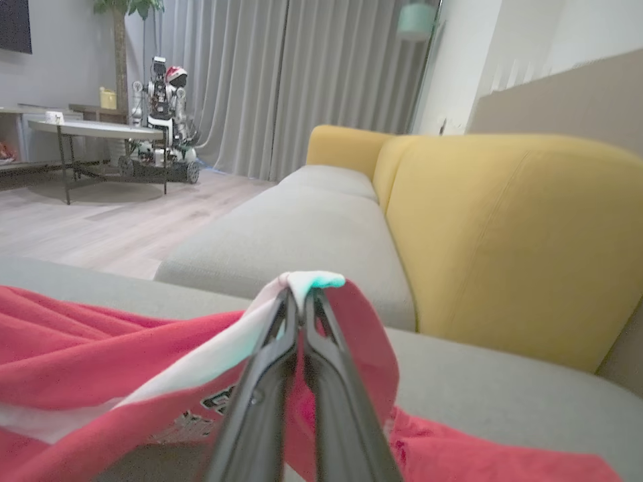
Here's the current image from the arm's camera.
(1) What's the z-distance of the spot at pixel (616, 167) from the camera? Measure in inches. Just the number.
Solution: 19.2
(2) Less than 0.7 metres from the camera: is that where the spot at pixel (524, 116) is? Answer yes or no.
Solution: no
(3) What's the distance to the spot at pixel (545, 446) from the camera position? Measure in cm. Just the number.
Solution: 31.5
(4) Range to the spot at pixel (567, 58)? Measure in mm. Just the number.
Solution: 1364
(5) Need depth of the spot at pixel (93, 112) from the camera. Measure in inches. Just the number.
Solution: 90.7
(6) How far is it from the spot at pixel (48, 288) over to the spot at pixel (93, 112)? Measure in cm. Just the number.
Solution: 253.0
